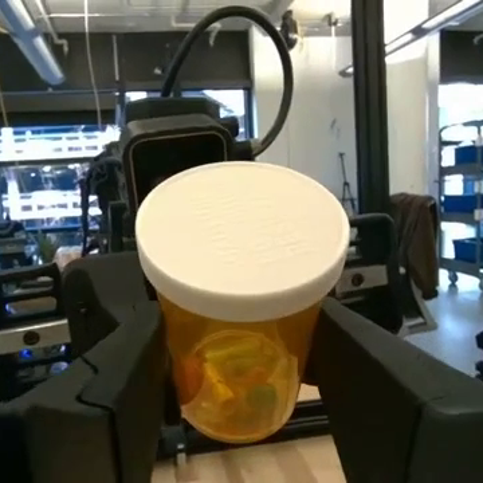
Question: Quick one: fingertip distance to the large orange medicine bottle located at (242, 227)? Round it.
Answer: approximately 0.03 m

